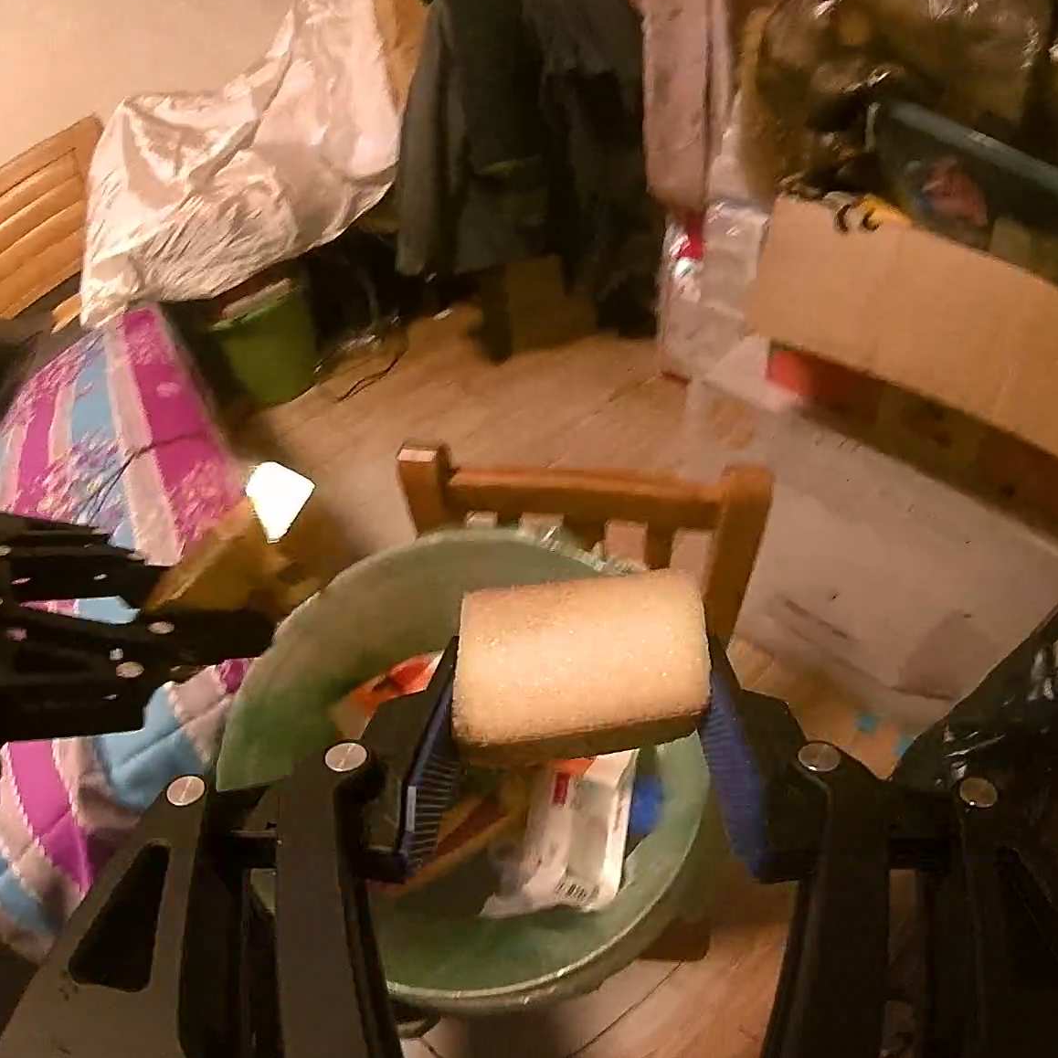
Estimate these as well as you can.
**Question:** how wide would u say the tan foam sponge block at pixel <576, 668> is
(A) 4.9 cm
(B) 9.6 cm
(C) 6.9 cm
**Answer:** A

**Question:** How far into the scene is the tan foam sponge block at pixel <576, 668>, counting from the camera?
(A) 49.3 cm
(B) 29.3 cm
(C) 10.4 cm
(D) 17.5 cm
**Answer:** C

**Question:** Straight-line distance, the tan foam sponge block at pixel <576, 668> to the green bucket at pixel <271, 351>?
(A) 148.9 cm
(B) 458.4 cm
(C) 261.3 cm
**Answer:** A

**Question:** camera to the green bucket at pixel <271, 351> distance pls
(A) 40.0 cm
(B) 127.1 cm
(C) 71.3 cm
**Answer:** B

